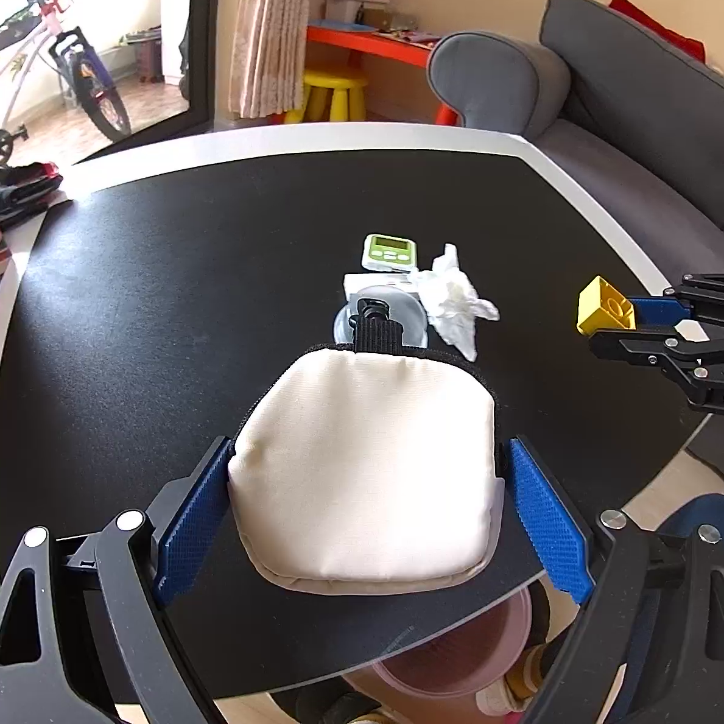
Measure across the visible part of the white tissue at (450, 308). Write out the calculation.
Actual span ≈ 3.9 cm
Edges: (429, 322), (476, 291)
Span in the image = √((476 - 429)² + (322 - 291)²) = 56 px
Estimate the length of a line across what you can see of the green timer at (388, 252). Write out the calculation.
Actual span ≈ 4.2 cm
Edges: (363, 252), (416, 253)
Span in the image = √((416 - 363)² + (253 - 252)²) = 53 px
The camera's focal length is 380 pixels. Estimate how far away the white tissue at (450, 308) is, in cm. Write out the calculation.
Distance from the camera = focal length × actual span / span in the image = 380 × 3.9 / 56 = 26.5 cm
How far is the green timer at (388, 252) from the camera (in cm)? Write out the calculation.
Distance from the camera = focal length × actual span / span in the image = 380 × 4.2 / 53 = 30.1 cm
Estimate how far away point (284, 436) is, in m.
0.103
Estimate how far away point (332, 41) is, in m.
0.929
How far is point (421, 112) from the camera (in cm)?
142.4
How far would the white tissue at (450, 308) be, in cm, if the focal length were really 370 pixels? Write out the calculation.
Distance from the camera = focal length × actual span / span in the image = 370 × 3.9 / 56 = 25.8 cm
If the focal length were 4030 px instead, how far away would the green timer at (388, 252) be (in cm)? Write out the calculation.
Distance from the camera = focal length × actual span / span in the image = 4030 × 4.2 / 53 = 319.4 cm
